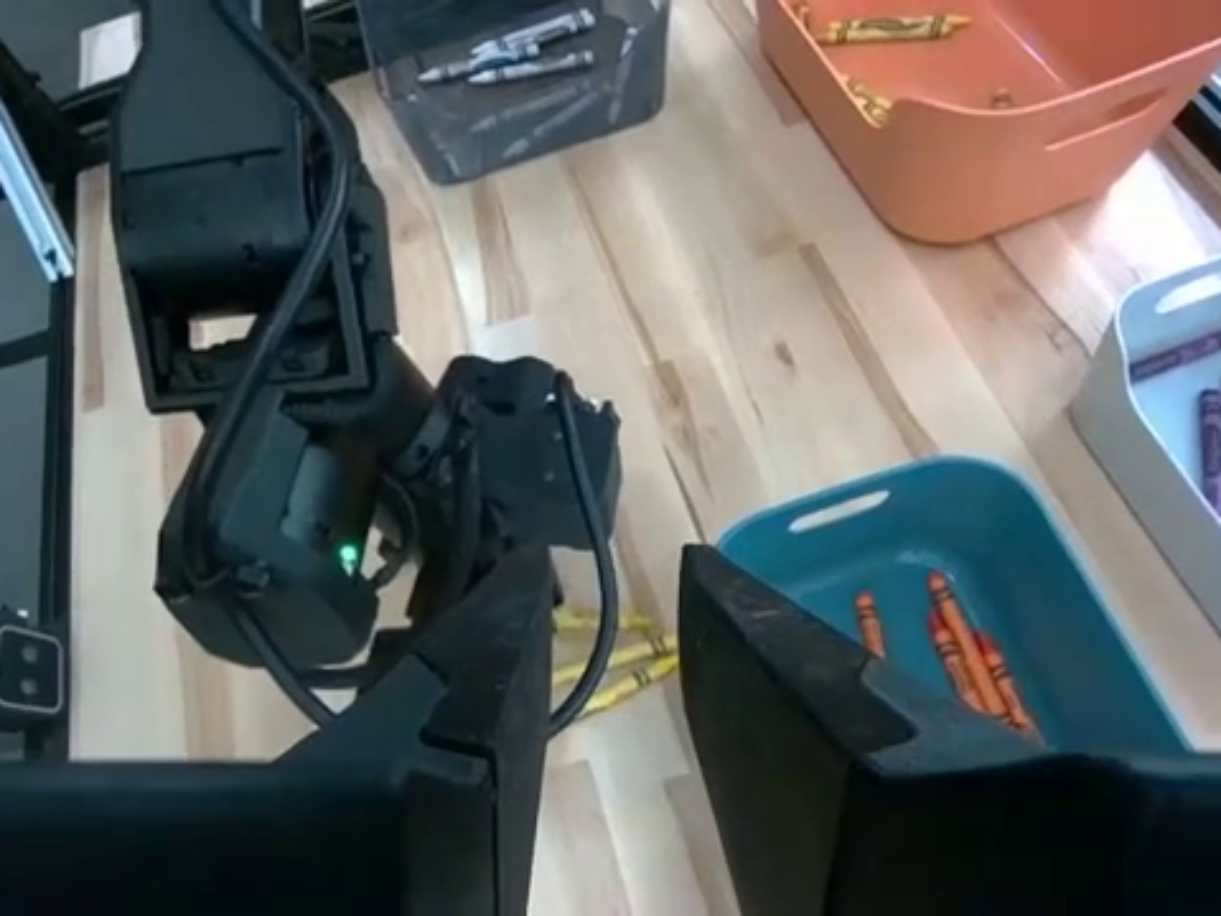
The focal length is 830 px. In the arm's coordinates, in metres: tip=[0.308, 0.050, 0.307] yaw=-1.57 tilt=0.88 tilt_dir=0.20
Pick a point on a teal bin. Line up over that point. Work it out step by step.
Teal bin: at (945, 517)
Going straight down, the gripper lands at: (733, 811)
Offset right in the image ≈ 0.110 m
Offset up in the image ≈ 0.119 m
Image right, in the arm's axes = (cos(yaw), sin(yaw)) = (cos(-1.57), sin(-1.57)) = (0.001, -1.000)
Image up, in the arm's axes = (-sin(yaw), cos(yaw)) = (1.000, 0.001)
Move = offset right × image right + offset up × image up = 0.110 × (0.001, -1.000) + 0.119 × (1.000, 0.001) = (0.119, -0.110) m
New position = tip + move = (0.308, 0.050) + (0.119, -0.110) = (0.427, -0.060) m
Distance to move = √(0.119² + (-0.110)²) = 0.162 m
Lined up to begin with (within 0.02 m)? 0.162 ≥ 0.02, so no
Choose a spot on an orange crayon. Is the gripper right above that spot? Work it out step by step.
Orange crayon: at (866, 611)
Going straight down, the gripper lands at: (733, 811)
Offset right in the image ≈ 0.072 m
Offset up in the image ≈ 0.087 m
Image right, in the arm's axes = (cos(yaw), sin(yaw)) = (cos(-1.57), sin(-1.57)) = (0.001, -1.000)
Image up, in the arm's axes = (-sin(yaw), cos(yaw)) = (1.000, 0.001)
Move = offset right × image right + offset up × image up = 0.072 × (0.001, -1.000) + 0.087 × (1.000, 0.001) = (0.087, -0.072) m
New position = tip + move = (0.308, 0.050) + (0.087, -0.072) = (0.395, -0.022) m
Distance to move = √(0.087² + (-0.072)²) = 0.113 m
Lined up (within 0.02 m)? 0.113 ≥ 0.02, so no
